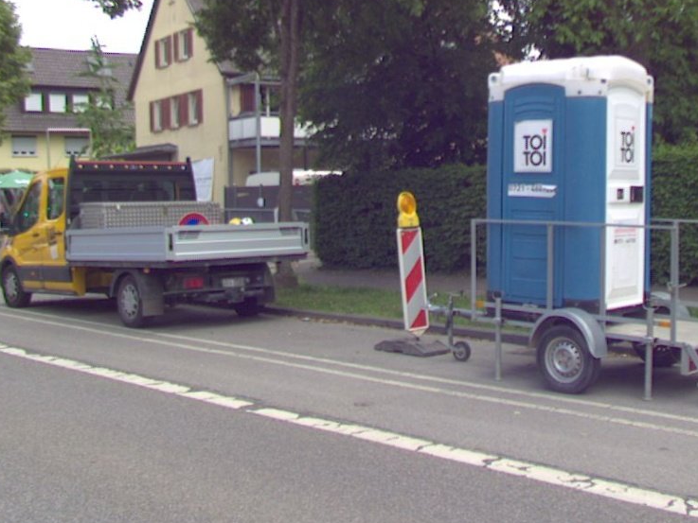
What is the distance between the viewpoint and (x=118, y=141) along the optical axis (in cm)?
5803

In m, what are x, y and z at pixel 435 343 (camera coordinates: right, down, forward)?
(0.94, 0.86, 10.19)

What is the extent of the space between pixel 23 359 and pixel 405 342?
160 inches

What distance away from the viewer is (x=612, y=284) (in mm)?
7570

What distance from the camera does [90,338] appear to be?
12.1 metres

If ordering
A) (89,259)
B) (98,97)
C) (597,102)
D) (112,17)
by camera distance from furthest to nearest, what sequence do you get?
(98,97) → (112,17) → (89,259) → (597,102)

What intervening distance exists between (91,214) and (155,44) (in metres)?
30.9

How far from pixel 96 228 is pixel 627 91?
8.00 m

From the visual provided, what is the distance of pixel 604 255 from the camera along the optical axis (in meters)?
7.76

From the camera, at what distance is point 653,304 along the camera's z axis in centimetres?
835

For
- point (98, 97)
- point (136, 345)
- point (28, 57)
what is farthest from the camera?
point (98, 97)

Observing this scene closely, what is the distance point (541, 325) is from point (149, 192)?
812 centimetres

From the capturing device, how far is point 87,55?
5737 centimetres

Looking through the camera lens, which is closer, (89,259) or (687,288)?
(687,288)

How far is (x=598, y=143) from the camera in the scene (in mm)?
7654

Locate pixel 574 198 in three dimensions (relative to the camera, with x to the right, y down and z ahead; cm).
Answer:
(188, -51, 777)

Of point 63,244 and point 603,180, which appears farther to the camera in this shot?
point 63,244

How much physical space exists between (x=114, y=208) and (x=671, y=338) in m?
8.22

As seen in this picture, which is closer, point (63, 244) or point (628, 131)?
point (628, 131)

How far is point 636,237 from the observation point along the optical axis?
8.08 m

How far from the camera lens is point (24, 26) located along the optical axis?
3105cm

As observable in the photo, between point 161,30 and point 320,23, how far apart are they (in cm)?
2563

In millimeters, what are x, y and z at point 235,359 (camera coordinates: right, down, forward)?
(-1160, 986, 9927)
